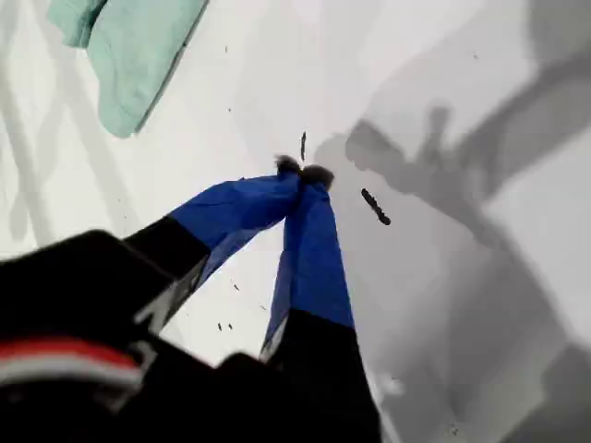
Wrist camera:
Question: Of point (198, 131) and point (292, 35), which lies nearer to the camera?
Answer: Point (292, 35)

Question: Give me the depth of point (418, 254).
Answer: 16.3 cm

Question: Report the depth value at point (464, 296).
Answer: 15.5 cm

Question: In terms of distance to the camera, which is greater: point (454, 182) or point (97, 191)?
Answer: Point (97, 191)

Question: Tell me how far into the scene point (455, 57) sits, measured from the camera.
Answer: 14.3 cm

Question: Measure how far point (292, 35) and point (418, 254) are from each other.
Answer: 10.2 cm

